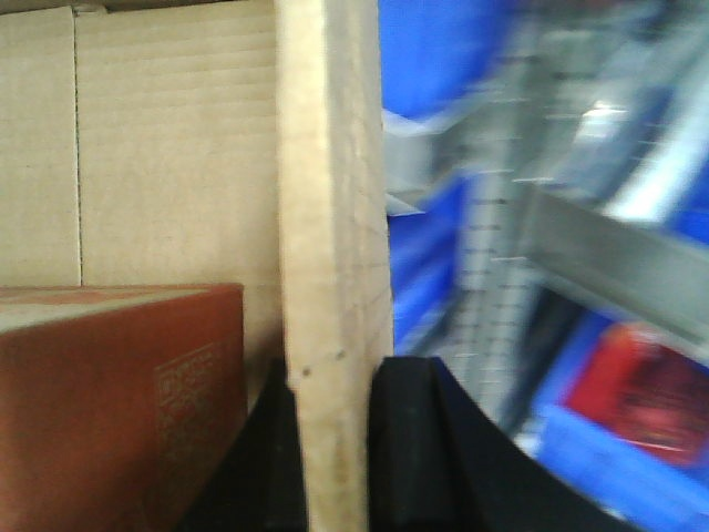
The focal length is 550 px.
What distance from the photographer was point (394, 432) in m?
0.083

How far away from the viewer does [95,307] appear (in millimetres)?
125

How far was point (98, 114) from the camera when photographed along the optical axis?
0.271 meters

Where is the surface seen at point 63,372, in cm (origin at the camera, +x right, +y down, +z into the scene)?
(-5.7, 2.4, 10.8)

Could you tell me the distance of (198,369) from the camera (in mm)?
167

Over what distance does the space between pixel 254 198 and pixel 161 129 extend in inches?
2.16

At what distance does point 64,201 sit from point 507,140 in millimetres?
429

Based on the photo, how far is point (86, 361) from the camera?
11.5 cm

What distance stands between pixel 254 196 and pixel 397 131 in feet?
0.846

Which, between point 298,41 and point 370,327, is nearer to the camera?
point 298,41

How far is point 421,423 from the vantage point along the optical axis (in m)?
0.086

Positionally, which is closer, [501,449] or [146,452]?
[501,449]

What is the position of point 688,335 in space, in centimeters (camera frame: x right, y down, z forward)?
(29.4, 7.6, 48.4)

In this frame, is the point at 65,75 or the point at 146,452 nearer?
the point at 146,452

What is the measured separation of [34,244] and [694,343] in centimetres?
51.0

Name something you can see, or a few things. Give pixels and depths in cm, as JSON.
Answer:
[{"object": "red-brown box", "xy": [112, 411], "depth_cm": 12.3}]

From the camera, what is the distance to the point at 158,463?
0.148m

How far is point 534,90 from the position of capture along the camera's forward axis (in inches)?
21.24
